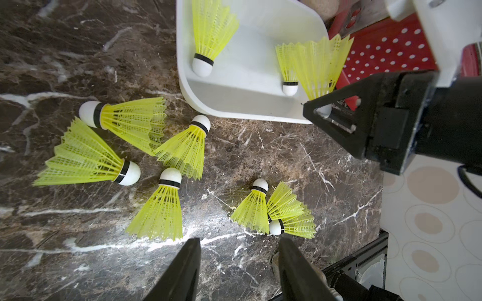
how far forward along the approach axis is the neon yellow-green shuttlecock at (x=250, y=214) relative to the finger tips
[cm] ~12.1 cm
The neon yellow-green shuttlecock at (x=250, y=214) is to the right of the end effector, true? Yes
